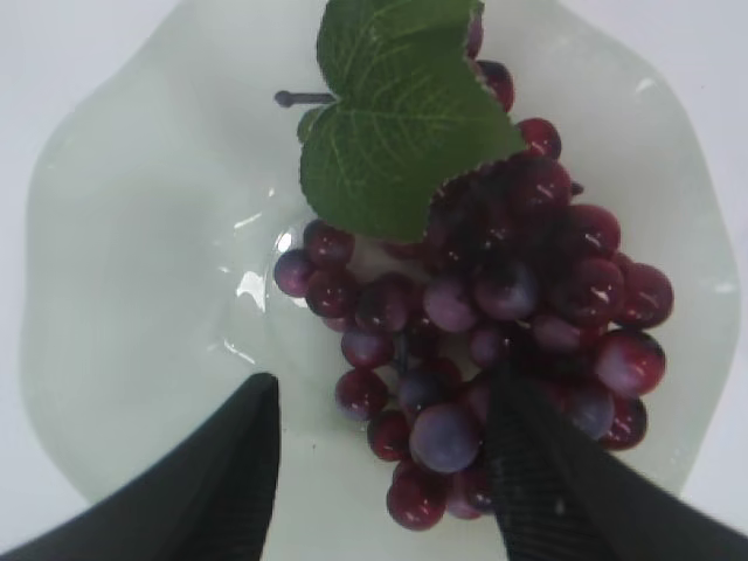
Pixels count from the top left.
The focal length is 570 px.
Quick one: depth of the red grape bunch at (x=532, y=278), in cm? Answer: The red grape bunch at (x=532, y=278) sits 15.9 centimeters from the camera.
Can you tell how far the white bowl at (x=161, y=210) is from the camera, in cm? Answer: The camera sees the white bowl at (x=161, y=210) at a depth of 19.8 centimeters.
